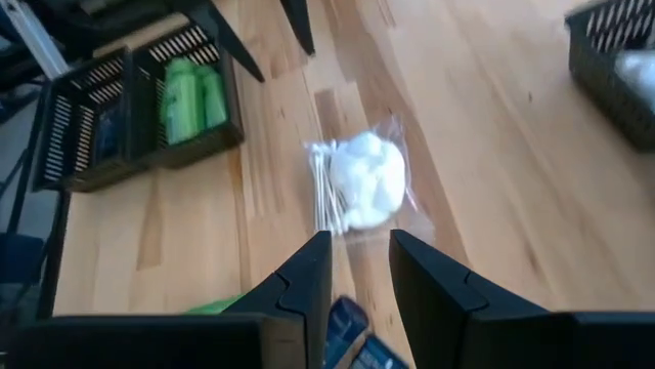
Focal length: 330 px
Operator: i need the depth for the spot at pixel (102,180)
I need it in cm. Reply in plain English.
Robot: The camera is 35 cm from the spot at pixel (102,180).
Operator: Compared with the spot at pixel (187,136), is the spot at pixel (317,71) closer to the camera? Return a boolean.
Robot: false
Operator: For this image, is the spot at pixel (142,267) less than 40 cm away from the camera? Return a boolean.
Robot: true
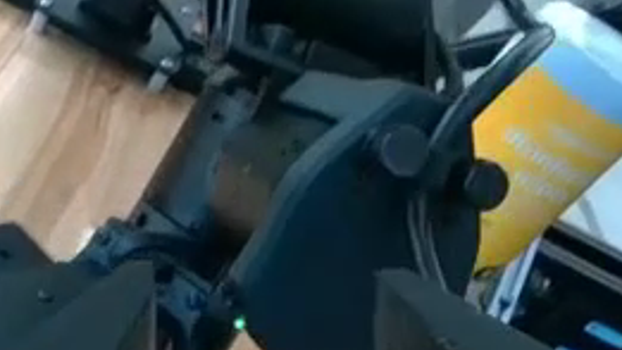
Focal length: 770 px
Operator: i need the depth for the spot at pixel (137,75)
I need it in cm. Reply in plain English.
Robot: The camera is 64 cm from the spot at pixel (137,75).
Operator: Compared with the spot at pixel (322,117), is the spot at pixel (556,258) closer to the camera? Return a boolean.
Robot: false
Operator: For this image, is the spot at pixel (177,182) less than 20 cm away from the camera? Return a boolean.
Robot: false
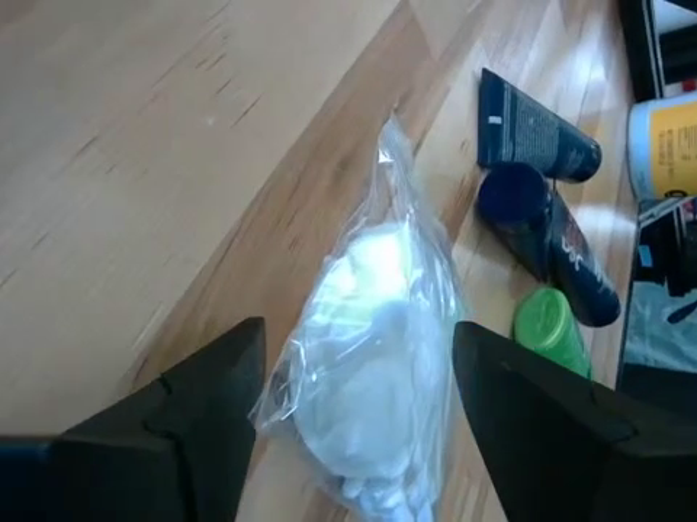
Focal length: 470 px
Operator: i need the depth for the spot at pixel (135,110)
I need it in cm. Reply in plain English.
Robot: The camera is 10 cm from the spot at pixel (135,110).
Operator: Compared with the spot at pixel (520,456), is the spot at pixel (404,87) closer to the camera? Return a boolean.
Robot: false
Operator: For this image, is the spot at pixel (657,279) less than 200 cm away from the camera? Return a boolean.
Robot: true
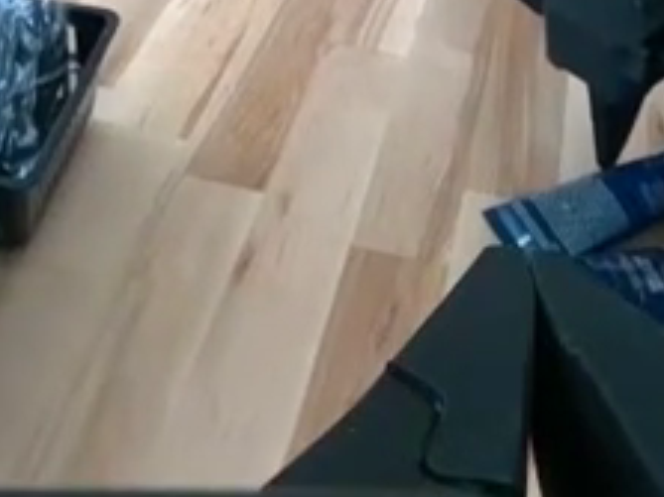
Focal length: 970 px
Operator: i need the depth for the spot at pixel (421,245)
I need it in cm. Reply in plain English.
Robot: The camera is 44 cm from the spot at pixel (421,245).
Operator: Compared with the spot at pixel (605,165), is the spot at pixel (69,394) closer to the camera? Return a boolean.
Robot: true
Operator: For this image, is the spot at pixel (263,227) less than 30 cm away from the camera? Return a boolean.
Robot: false
